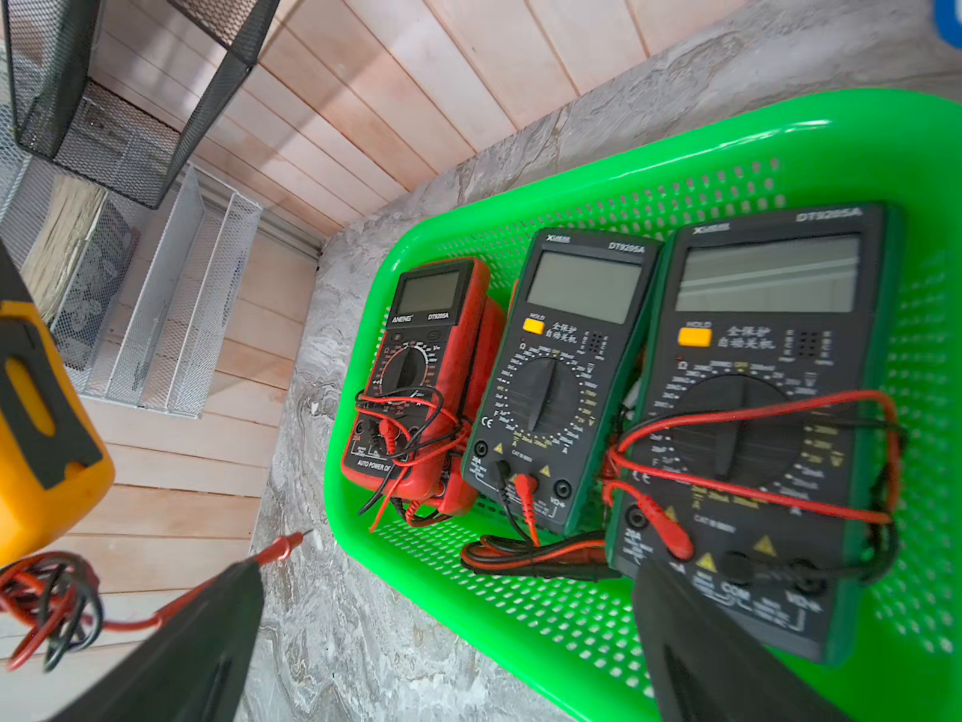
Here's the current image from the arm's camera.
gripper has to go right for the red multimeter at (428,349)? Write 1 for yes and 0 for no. 0
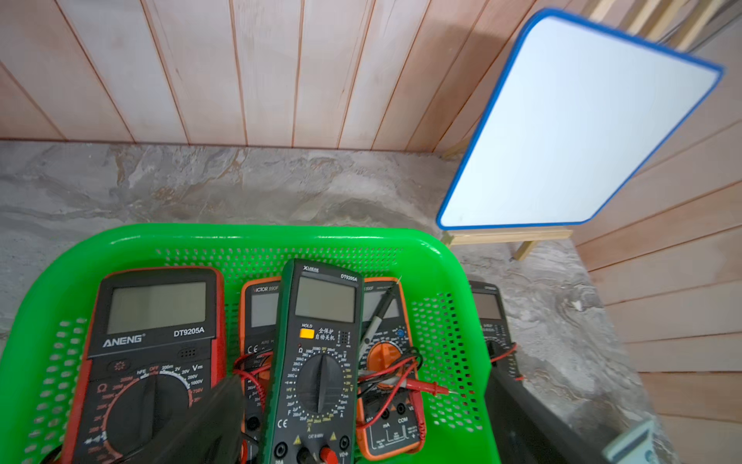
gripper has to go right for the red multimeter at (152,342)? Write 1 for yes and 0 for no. 0
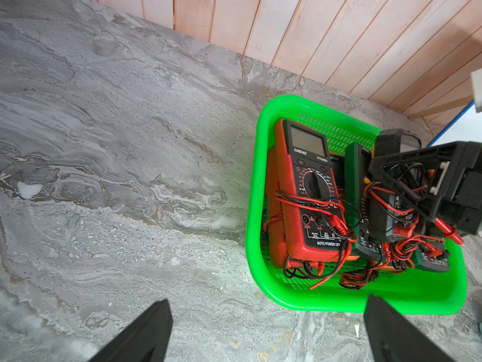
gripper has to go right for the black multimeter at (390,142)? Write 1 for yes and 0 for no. 1
